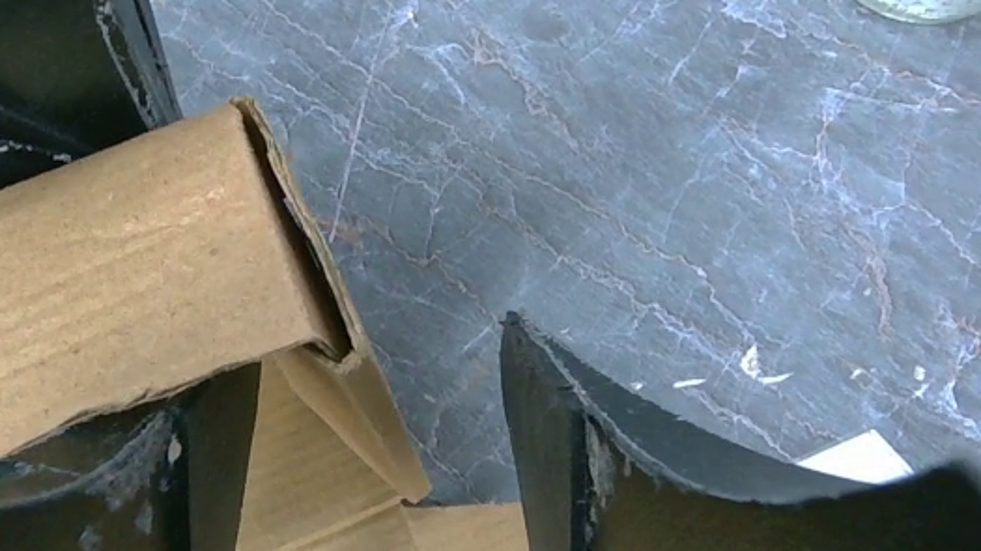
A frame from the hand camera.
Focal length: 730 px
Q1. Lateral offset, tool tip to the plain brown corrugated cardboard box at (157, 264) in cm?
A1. Something like 3.1 centimetres left.

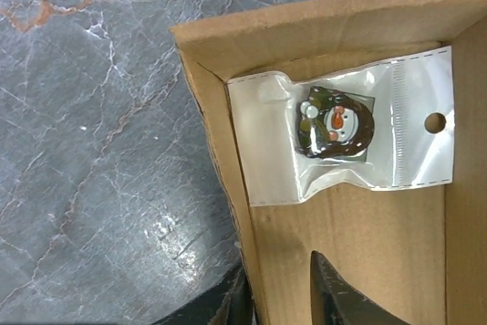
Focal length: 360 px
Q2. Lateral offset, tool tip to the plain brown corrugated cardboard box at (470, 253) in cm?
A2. Something like 7.7 centimetres right.

